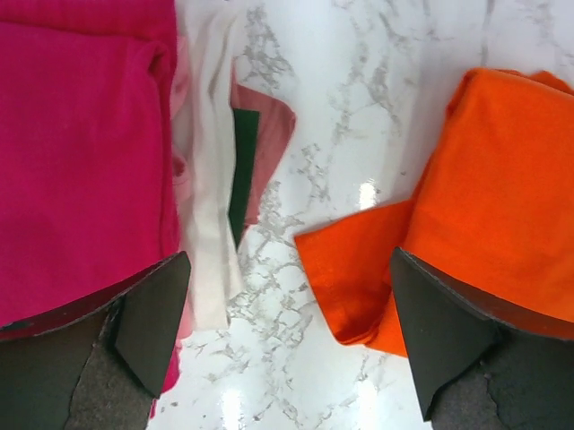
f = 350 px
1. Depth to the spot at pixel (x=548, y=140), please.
approx. 21.5 cm
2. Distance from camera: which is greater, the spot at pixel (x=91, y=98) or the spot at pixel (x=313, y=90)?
the spot at pixel (x=313, y=90)
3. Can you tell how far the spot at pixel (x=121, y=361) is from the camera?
approx. 9.0 cm
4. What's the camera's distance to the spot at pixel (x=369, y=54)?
approx. 23.4 cm
